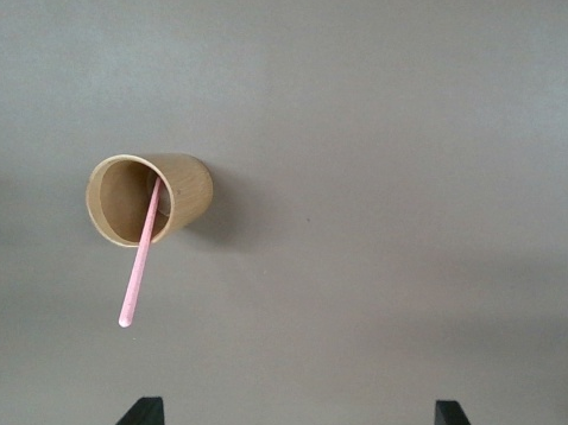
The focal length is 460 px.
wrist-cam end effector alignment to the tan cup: 19.6cm left, 7.7cm up
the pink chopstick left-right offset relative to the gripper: 14.5cm left
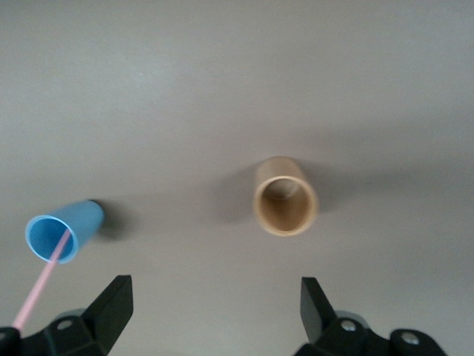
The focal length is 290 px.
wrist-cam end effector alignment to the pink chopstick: 26.9cm left, 14.5cm down
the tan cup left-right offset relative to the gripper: 9.1cm right
